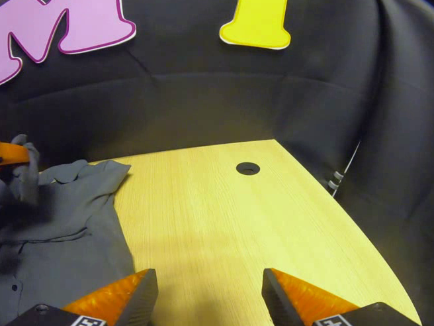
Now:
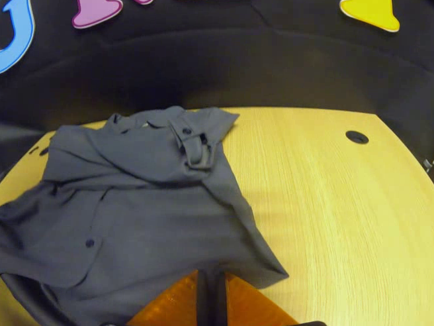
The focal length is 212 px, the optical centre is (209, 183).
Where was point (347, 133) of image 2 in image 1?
[238, 166]
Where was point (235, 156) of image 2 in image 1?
[125, 207]
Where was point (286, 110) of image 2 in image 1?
[179, 151]
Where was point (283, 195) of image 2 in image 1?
[163, 240]
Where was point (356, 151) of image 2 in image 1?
[245, 183]
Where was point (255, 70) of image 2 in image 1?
[142, 118]
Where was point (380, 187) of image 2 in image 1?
[269, 216]
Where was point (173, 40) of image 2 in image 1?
[66, 97]
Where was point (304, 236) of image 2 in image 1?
[182, 277]
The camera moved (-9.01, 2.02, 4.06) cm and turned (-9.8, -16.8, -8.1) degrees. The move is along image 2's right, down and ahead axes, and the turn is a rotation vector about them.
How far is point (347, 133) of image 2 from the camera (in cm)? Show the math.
In image 1: (238, 166)
Lens distortion: too large to triangulate
Estimated depth ≈ 37.7 cm
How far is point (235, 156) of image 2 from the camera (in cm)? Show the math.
In image 1: (125, 207)
Lens distortion: too large to triangulate
Estimated depth ≈ 36.2 cm
